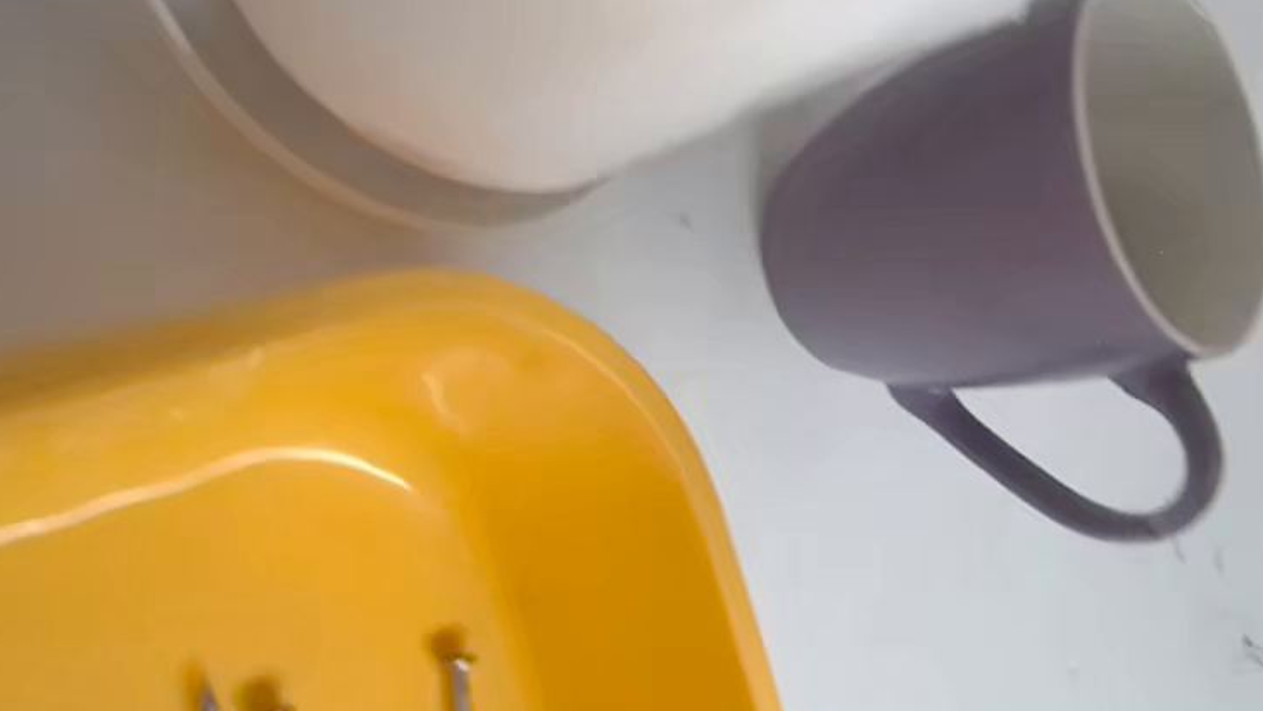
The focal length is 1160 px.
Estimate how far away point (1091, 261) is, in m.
0.223
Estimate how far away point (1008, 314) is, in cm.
24.4
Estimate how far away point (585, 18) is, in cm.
14.9
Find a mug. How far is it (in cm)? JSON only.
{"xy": [1018, 223], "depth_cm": 23.1}
